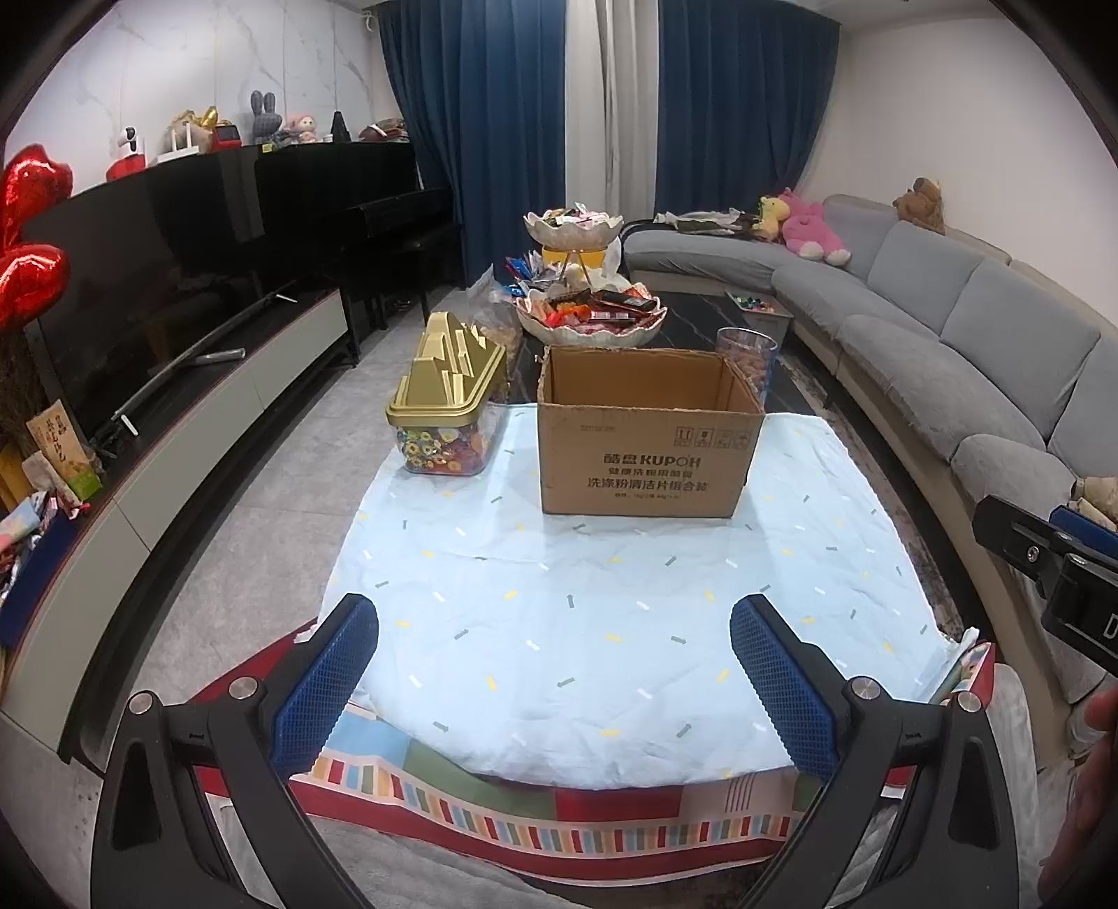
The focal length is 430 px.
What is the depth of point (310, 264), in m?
1.550
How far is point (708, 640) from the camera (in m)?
0.374
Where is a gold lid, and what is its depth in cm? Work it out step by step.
Position in the image: (455, 364)
Edges: (411, 364), (486, 400)
Apparent size = √((486 − 411)² + (400 − 364)²) = 83 px
True size ≈ 10.4 cm
Depth = focal length × true size ÷ apparent size = 430 × 10.4 ÷ 83 = 53.9 cm
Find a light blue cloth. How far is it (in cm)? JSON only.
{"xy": [545, 648], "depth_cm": 37.7}
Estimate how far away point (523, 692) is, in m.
0.343
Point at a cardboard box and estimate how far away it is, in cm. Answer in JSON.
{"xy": [650, 433], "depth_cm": 42.0}
